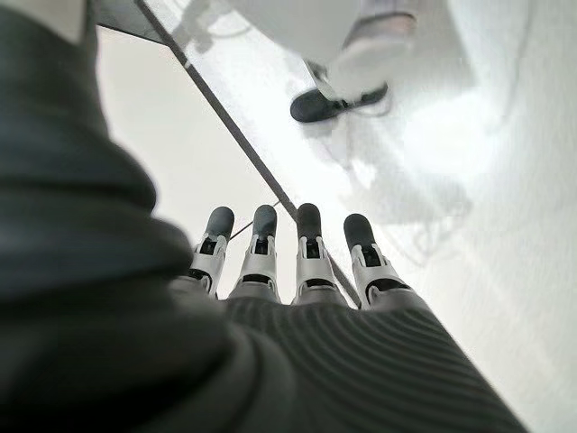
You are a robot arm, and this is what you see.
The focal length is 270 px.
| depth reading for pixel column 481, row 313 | 58.3 cm |
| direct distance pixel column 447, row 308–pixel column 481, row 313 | 6.4 cm |
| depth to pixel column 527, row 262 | 51.7 cm |
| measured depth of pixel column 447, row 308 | 61.2 cm |
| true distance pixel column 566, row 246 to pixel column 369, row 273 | 65.1 cm |
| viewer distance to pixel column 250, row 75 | 63.0 cm |
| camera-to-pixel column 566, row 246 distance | 48.1 cm |
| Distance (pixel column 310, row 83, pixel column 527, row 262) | 56.9 cm |
